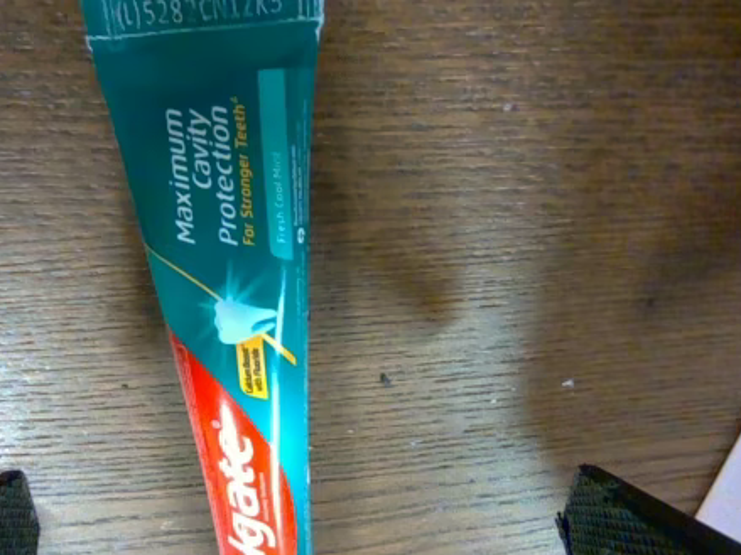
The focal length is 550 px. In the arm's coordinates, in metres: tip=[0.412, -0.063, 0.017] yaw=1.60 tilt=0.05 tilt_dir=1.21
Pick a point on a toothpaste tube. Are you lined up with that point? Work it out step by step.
Toothpaste tube: at (238, 253)
Spot straight below the gripper: (298, 472)
Gap right in the image ≈ -0.010 m
Gap up in the image ≈ 0.042 m
Image right, in the arm's axes = (cos(yaw), sin(yaw)) = (cos(1.60), sin(1.60)) = (-0.029, 1.000)
Image up, in the arm's axes = (-sin(yaw), cos(yaw)) = (-1.000, -0.029)
Move = gap right × image right + gap up × image up = -0.010 × (-0.029, 1.000) + 0.042 × (-1.000, -0.029) = (-0.042, -0.011) m
Target = tip + move = (0.412, -0.063) + (-0.042, -0.011) = (0.370, -0.074) m
Distance to move = √((-0.042)² + (-0.011)²) = 0.043 m
Lined up (within 0.02 m)? 0.043 ≥ 0.02, so no
